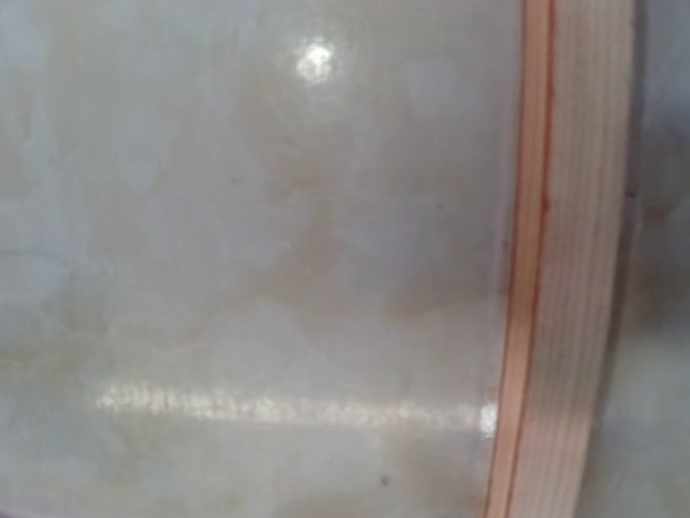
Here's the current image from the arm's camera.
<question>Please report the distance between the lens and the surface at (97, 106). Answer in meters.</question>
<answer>Roughly 0.150m from the viewpoint.</answer>
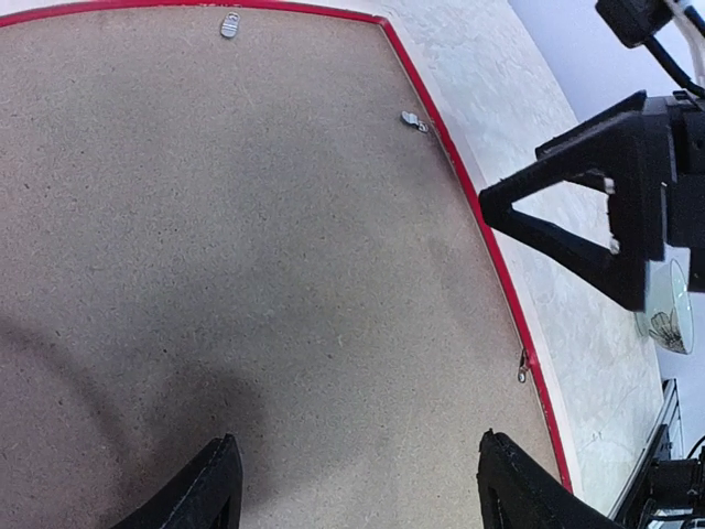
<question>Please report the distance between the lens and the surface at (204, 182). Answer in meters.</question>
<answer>Roughly 0.146m from the viewpoint.</answer>
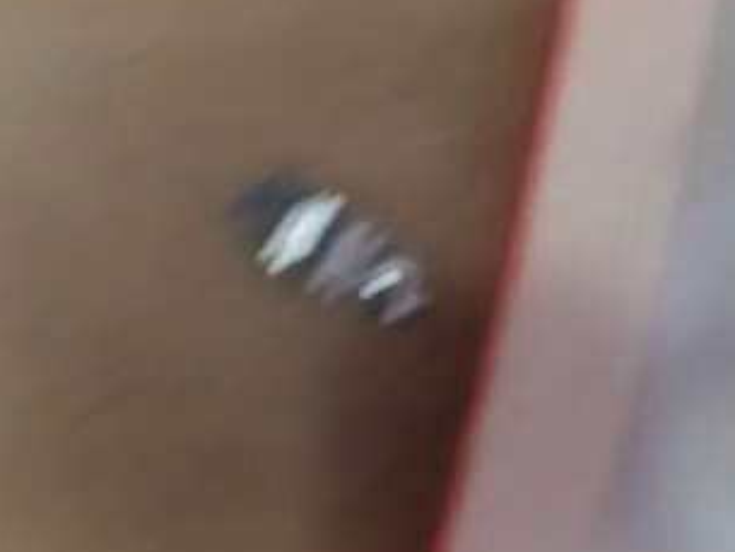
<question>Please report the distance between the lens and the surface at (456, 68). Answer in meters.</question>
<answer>Roughly 0.136m from the viewpoint.</answer>
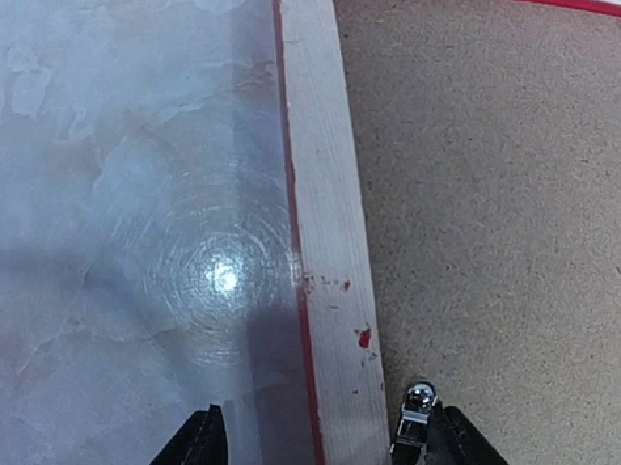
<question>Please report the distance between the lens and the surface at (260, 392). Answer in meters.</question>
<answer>Roughly 0.113m from the viewpoint.</answer>
